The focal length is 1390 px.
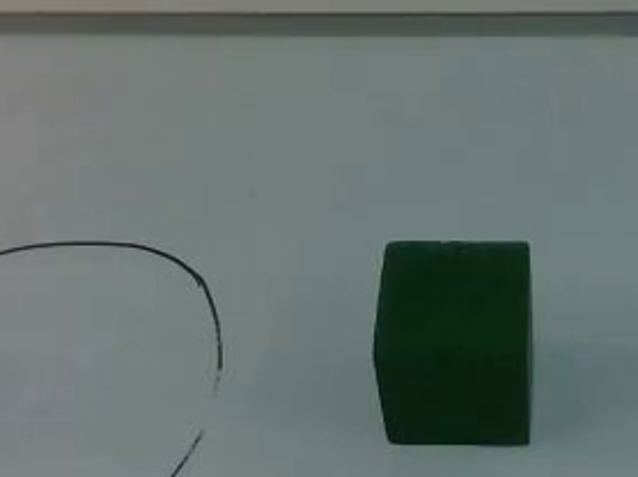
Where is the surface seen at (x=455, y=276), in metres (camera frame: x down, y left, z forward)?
(0.012, -0.043, 0.446)

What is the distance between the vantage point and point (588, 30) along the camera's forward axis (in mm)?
612

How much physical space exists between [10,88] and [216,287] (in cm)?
16.8

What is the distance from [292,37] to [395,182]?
11.1 centimetres

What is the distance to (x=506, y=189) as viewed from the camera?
21.63 inches

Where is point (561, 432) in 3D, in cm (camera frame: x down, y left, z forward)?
(6.5, -8.1, 46.0)

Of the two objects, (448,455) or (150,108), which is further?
(150,108)

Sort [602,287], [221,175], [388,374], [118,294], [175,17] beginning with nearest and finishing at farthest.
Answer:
[388,374] → [602,287] → [118,294] → [221,175] → [175,17]

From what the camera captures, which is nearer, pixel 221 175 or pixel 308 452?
pixel 308 452

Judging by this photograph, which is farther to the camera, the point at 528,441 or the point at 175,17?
the point at 175,17

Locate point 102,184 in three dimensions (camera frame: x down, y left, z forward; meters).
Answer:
(-0.021, 0.087, 0.589)

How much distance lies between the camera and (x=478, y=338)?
0.426m

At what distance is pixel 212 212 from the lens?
0.566 metres

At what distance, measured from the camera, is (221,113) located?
610 mm

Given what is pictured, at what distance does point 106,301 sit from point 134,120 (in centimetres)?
10.7

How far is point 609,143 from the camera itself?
1.833 feet

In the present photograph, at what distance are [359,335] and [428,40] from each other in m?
0.174

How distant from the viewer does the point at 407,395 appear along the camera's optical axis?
44.4 cm

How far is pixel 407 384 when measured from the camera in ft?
1.441

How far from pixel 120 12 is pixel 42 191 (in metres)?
0.126

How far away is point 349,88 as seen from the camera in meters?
0.609

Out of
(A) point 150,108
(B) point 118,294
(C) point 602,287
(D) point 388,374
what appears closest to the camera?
(D) point 388,374

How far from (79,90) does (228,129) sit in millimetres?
77
